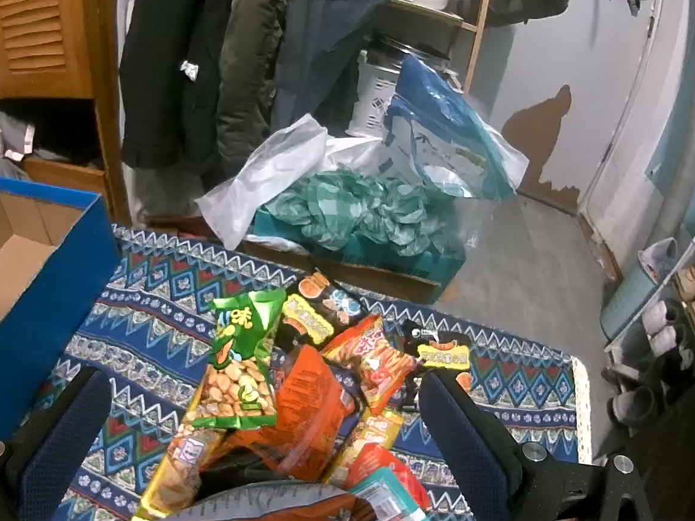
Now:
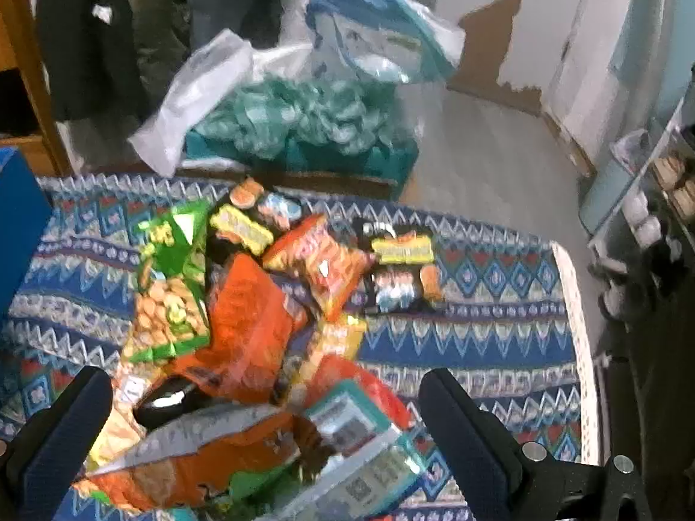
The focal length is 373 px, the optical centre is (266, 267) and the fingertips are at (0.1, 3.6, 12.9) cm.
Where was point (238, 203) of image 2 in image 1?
[305, 293]
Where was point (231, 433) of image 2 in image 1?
[298, 506]
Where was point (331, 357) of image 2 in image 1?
[372, 446]
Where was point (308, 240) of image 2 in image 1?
[365, 339]
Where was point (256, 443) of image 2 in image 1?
[319, 517]
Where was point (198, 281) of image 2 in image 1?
[265, 362]
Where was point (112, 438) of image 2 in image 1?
[165, 491]
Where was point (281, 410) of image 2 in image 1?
[341, 491]
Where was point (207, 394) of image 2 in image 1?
[269, 467]
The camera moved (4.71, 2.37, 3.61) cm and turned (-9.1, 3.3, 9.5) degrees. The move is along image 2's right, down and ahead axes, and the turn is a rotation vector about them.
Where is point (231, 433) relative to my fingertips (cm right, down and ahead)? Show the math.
Match in image 1: (298, 506)
Lens distortion: too large to triangulate
Depth ≈ 18.0 cm
Right of the camera ≈ -1.8 cm
Down from the camera ≈ 8.6 cm
From the fingertips = (right, down, depth) - fingertips = (-1.8, 8.6, 18.0) - (0.1, 3.6, 12.9) = (-1.9, 5.0, 5.1) cm
Between the fingers? no
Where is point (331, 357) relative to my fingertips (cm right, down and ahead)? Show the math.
Match in image 1: (372, 446)
Lens distortion: too large to triangulate
Depth ≈ 28.4 cm
Right of the camera ≈ 5.1 cm
Down from the camera ≈ 7.0 cm
From the fingertips = (right, down, depth) - fingertips = (5.1, 7.0, 28.4) - (0.1, 3.6, 12.9) = (5.0, 3.4, 15.5) cm
Between the fingers? no
